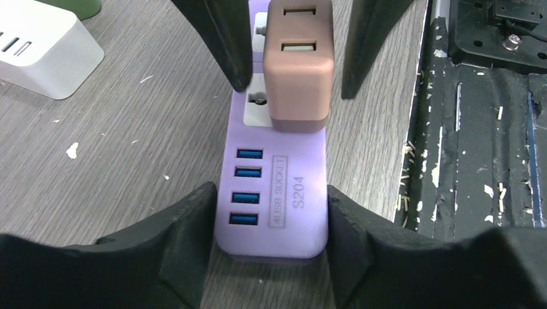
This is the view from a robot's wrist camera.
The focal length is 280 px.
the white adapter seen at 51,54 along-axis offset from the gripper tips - 2.8 inches
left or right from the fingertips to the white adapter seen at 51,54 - left
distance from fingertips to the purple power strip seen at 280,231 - 1.4 inches
